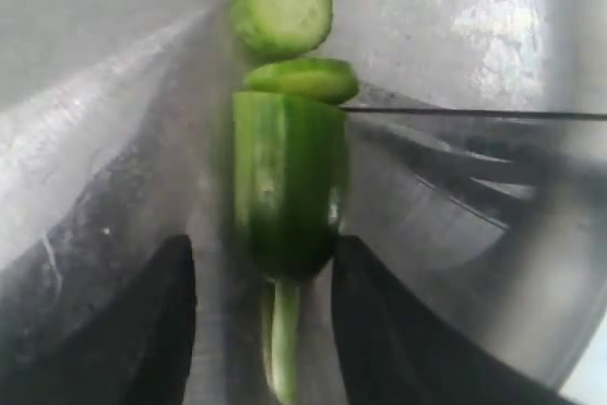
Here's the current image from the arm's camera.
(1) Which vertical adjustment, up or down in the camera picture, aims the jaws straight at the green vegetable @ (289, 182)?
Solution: Up
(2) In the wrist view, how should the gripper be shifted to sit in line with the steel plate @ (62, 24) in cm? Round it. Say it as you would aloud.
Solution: Five centimetres left / five centimetres up
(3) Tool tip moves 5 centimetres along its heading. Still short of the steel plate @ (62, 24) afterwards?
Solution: No
